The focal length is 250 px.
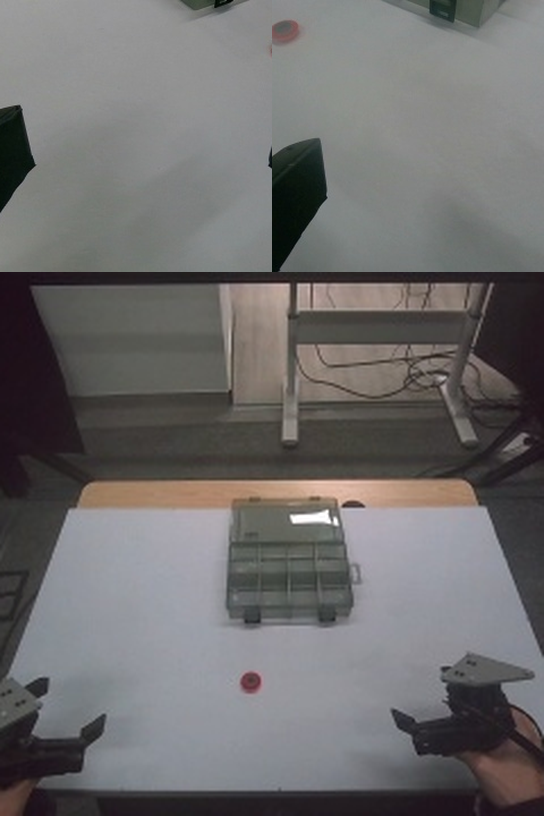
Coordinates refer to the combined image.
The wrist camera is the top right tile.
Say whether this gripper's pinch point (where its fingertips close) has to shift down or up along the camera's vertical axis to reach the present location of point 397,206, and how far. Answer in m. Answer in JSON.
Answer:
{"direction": "down", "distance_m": 0.038}

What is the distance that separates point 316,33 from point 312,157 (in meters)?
0.208

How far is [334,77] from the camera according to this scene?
8.53 inches

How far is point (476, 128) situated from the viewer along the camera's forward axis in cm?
17.8

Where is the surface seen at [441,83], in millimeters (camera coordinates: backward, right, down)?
(-202, 28, -43)

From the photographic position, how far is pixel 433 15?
9.41 inches

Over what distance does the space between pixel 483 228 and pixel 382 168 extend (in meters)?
0.075

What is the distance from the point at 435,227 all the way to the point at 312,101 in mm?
139

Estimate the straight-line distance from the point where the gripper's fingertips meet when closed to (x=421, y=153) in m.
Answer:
0.061

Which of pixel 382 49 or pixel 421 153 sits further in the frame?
pixel 382 49

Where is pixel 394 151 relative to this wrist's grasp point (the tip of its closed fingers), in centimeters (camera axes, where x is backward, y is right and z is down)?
(-6.3, -2.4, 0.4)

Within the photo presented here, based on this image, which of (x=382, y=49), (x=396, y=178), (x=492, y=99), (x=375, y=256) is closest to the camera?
(x=375, y=256)

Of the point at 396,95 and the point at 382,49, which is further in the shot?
the point at 382,49

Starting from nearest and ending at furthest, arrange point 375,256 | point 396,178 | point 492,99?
1. point 375,256
2. point 396,178
3. point 492,99

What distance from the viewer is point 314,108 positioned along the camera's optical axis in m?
0.201

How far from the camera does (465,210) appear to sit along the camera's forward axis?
0.150m

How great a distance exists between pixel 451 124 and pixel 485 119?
0.026 meters

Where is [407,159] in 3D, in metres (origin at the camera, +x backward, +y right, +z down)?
(-0.171, 0.000, 0.016)

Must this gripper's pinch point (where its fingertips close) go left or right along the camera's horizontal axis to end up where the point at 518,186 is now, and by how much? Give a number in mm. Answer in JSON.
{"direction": "right", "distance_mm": 56}

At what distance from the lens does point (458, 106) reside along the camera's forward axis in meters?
0.189

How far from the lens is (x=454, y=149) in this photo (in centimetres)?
17.1

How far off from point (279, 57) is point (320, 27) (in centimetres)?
5.1

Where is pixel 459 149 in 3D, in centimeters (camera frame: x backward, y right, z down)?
(-17.1, 3.6, 0.9)

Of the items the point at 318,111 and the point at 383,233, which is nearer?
the point at 383,233

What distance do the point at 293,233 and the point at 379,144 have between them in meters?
0.110

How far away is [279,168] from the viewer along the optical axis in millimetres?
70

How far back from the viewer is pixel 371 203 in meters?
0.158
